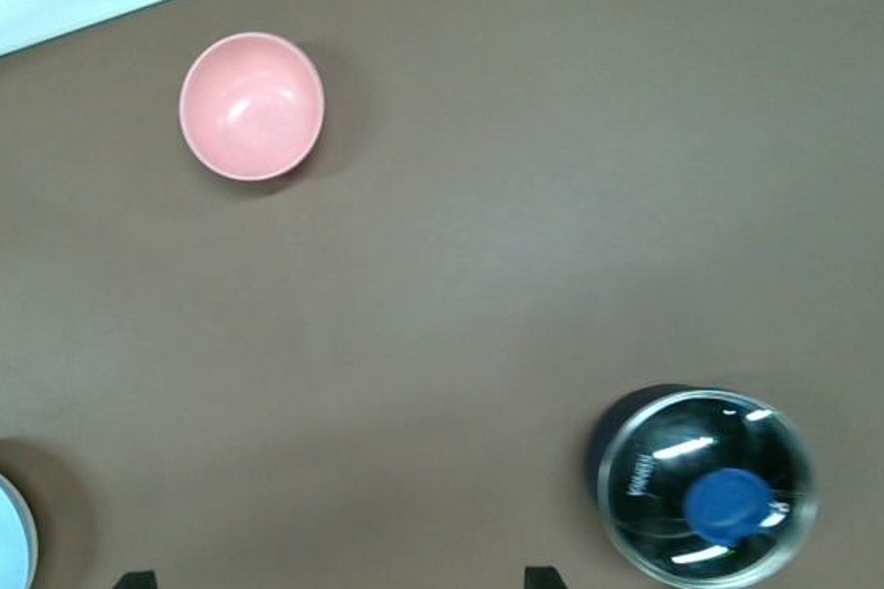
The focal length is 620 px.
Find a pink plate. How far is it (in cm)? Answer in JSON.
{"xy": [253, 88], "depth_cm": 62.2}
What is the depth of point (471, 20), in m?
0.598
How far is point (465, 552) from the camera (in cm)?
62.0
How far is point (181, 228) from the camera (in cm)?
64.1
